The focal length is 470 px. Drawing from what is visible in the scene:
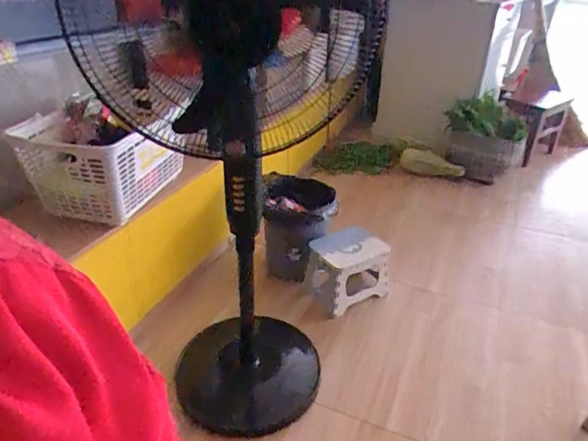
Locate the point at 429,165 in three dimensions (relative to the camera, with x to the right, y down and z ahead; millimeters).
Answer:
(609, -248, 2116)

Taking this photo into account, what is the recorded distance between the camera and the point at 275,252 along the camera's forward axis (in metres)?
1.52

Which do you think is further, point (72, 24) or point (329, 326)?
point (329, 326)

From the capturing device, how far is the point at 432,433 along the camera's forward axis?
123.8 centimetres

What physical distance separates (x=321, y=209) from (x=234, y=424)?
0.65m

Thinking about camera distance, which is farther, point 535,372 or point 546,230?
point 546,230

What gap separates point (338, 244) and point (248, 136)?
25.34 inches

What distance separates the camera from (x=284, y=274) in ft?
5.01

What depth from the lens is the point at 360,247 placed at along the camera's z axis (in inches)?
57.63

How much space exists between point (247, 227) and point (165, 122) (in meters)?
0.31

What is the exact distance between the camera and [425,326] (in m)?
1.42

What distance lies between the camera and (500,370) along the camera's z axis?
1244 mm

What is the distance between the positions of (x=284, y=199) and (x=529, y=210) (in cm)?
102.8

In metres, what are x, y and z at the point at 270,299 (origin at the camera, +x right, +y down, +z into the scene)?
(-0.076, 0.259, 1.542)

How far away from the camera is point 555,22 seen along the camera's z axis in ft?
7.01

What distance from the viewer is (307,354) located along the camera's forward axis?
55.11 inches

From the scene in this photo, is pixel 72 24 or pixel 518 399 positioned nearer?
pixel 72 24

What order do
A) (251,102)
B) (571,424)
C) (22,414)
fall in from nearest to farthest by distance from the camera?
(22,414) < (251,102) < (571,424)

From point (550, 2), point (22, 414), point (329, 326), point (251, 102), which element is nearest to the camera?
point (22, 414)

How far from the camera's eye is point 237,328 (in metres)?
1.33

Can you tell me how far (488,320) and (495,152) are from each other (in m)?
0.98

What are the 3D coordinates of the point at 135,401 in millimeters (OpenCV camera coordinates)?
(-94, 107, 279)

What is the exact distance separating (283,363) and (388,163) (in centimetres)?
112.9
